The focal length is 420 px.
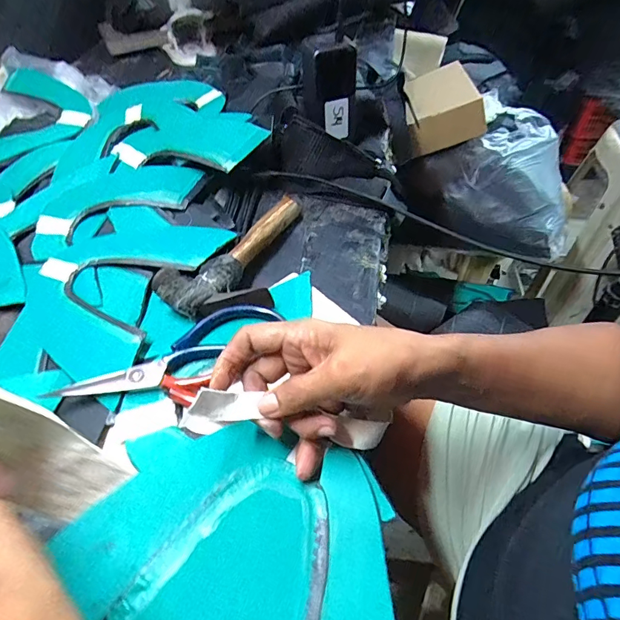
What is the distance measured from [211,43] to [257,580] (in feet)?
2.902

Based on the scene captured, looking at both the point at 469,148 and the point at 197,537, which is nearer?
the point at 197,537

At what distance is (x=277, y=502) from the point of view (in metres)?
0.260

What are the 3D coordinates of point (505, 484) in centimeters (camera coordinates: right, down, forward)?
(17.4, 15.5, 37.2)

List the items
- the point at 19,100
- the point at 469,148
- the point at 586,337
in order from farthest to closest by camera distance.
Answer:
the point at 469,148, the point at 19,100, the point at 586,337

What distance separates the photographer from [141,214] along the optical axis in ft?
1.526

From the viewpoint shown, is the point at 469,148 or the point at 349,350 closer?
the point at 349,350

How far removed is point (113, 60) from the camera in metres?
0.784

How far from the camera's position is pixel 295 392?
0.834ft

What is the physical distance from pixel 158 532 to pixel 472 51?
1.335 metres

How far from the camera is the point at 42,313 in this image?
391 millimetres

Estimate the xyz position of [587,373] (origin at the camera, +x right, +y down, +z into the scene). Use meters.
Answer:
(0.198, 0.046, 0.299)

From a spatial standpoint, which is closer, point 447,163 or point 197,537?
point 197,537

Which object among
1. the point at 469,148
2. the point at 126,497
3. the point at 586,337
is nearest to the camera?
the point at 126,497

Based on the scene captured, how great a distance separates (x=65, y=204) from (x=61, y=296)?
14.3cm

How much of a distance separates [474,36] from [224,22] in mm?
882

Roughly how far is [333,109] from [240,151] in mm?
134

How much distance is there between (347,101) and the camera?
51.5 cm

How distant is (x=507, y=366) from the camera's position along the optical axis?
0.285 metres

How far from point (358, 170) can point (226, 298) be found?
25.6 cm

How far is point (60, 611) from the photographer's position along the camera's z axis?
0.160 m

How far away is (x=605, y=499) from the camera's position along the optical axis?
200mm

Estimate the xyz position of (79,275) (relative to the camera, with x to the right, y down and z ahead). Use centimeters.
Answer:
(-23.0, -3.5, 41.7)
